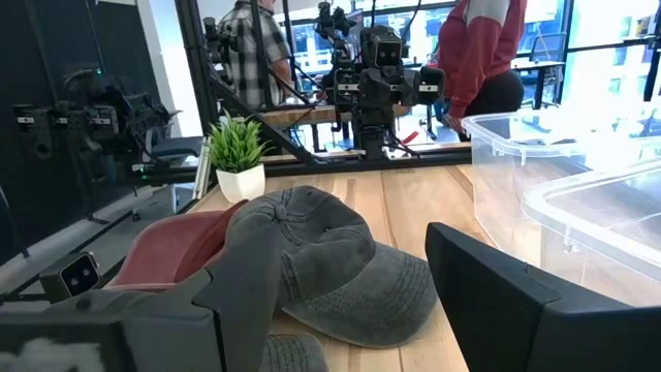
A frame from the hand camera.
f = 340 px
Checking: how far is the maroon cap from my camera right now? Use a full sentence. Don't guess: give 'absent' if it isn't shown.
The maroon cap has a depth from the camera of 45.4 cm.
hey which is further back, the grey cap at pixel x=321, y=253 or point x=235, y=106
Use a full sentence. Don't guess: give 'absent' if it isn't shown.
As for the grey cap at pixel x=321, y=253 and point x=235, y=106, the farther away is point x=235, y=106.
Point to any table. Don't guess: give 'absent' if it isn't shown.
x=421, y=207
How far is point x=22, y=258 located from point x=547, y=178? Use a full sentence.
The direct distance between point x=22, y=258 and point x=547, y=178 works out to 339.9 cm.
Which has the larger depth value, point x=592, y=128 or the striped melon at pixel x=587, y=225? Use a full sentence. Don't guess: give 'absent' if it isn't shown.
absent
